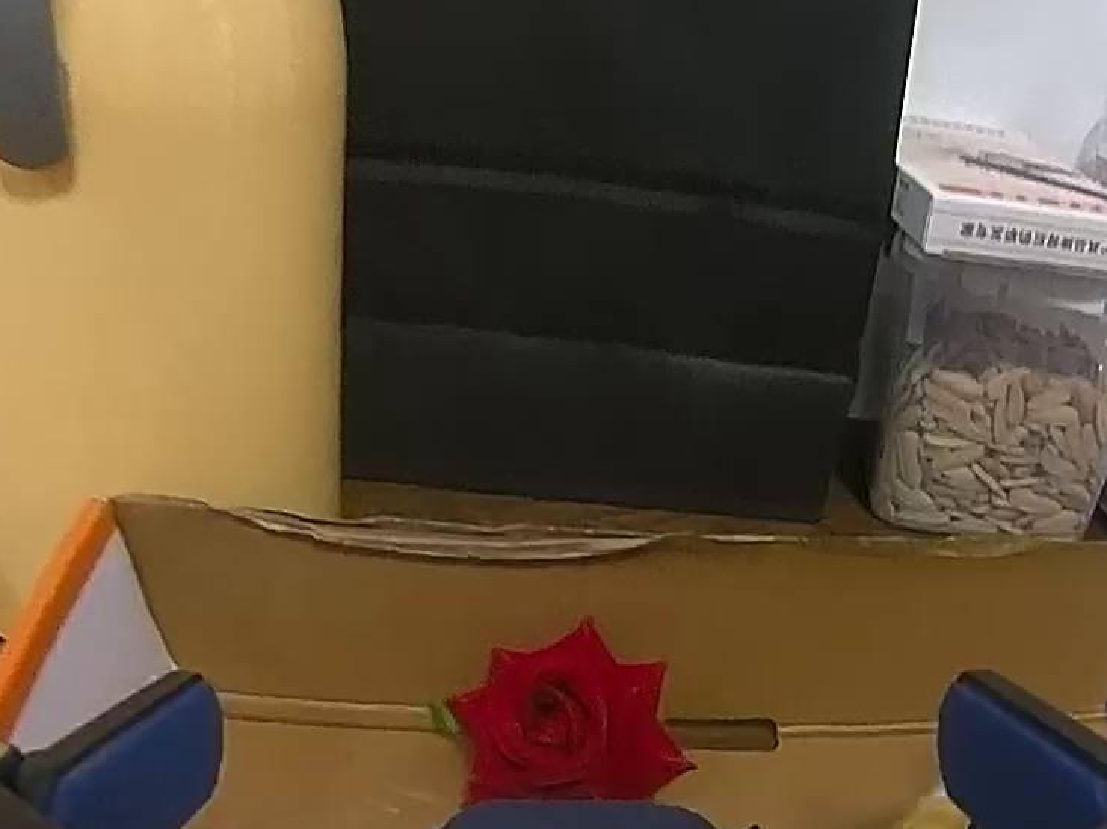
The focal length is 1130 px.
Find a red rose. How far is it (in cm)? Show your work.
Pixel: (570, 708)
Edge pixels: (459, 735), (660, 702)
Size in the image = √((660 − 459)² + (735 − 702)²) = 204 px
Real size ≈ 5.3 cm
Depth = focal length × real size ÷ size in the image = 1130 × 5.3 ÷ 204 = 29.4 cm
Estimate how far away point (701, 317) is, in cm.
42.5
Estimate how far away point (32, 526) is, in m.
0.298
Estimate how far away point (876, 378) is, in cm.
45.4
